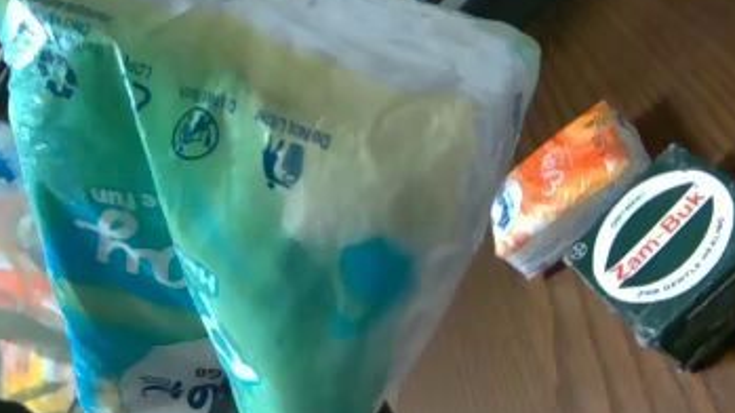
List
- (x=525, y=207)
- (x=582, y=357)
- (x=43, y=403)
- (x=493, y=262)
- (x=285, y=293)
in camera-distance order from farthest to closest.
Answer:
(x=43, y=403) → (x=493, y=262) → (x=525, y=207) → (x=582, y=357) → (x=285, y=293)

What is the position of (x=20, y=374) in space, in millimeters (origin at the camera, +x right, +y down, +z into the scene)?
(-667, 323, 1251)

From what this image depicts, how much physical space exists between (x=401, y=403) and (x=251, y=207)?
1.065 ft

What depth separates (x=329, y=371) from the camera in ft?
0.236

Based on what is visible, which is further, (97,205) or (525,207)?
(525,207)

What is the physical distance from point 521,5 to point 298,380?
1.446ft

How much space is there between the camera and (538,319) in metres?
0.330

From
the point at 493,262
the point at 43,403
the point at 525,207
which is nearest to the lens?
the point at 525,207

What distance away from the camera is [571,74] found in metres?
0.408

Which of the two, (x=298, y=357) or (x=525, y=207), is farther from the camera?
(x=525, y=207)

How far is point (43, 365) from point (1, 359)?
0.080m

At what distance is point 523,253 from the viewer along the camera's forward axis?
32.4 cm

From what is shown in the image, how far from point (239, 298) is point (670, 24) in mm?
352

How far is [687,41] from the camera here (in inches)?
13.68

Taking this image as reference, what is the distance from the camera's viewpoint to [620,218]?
28.6 cm

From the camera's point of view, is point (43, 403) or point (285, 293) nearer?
point (285, 293)

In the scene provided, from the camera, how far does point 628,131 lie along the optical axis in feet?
1.040

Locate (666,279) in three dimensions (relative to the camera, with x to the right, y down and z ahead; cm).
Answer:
(10.3, 2.5, 25.3)

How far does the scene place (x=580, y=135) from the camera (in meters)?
0.322

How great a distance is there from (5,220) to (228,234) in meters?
1.148

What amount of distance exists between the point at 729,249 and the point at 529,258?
9.6 cm

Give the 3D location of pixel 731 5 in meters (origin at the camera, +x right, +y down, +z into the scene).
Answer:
(0.168, -0.094, 0.336)

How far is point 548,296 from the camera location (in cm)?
33.1
